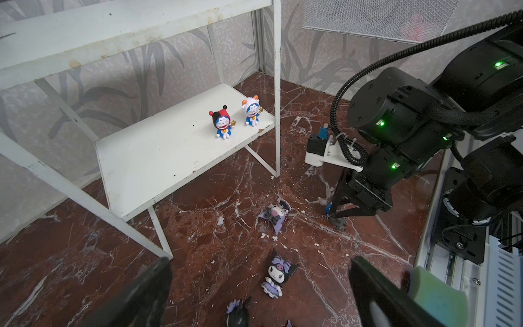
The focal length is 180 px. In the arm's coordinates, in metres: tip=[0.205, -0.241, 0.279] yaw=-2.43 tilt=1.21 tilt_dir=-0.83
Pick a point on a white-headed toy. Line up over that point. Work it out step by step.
White-headed toy: pixel (251, 107)
Where the gripper would land: (271, 320)
Offset right in the image: about -0.017 m
Offset up in the image: about 0.250 m
Image right, in the arm's axes = (cos(yaw), sin(yaw)) = (cos(-2.43), sin(-2.43)) = (-0.757, -0.653)
Image up, in the arm's axes = (-sin(yaw), cos(yaw)) = (0.653, -0.757)
Move = offset right * image right + offset up * image up = -0.017 * (-0.757, -0.653) + 0.250 * (0.653, -0.757) = (0.176, -0.178) m
Target = tip + move = (0.205, -0.241) + (0.176, -0.178) = (0.381, -0.419) m
Length of the move = sqrt(0.176^2 + (-0.178)^2) = 0.250 m
Lined up to begin with (within 0.02 m)? 0.250 >= 0.02, so no
